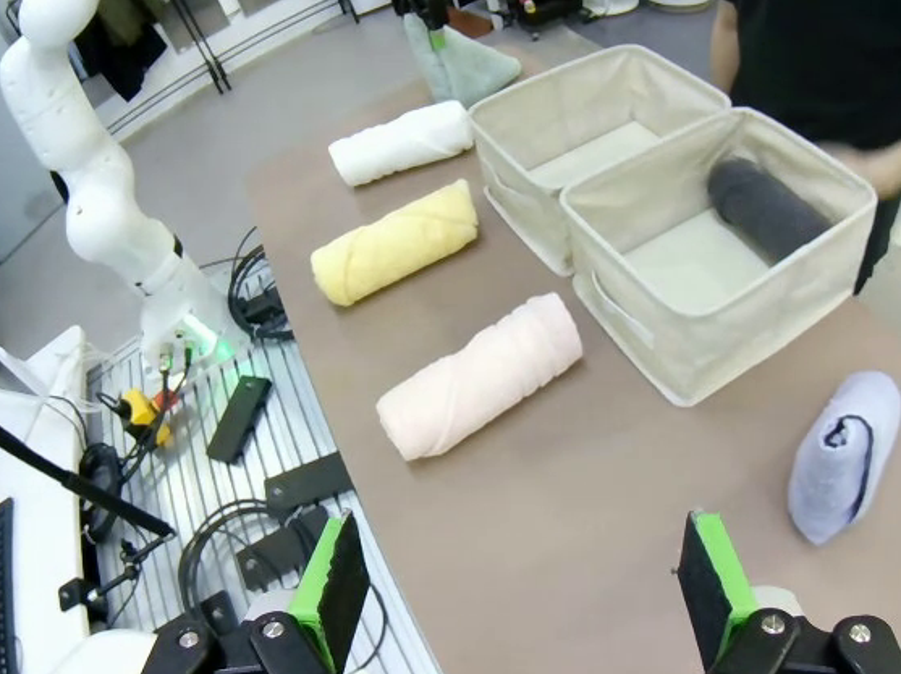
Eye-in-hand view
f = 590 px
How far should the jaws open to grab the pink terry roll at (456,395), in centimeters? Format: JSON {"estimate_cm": 7.4}
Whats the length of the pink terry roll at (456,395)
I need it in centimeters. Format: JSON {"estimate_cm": 21.4}
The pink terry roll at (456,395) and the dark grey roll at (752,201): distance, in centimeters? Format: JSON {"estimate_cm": 40.5}
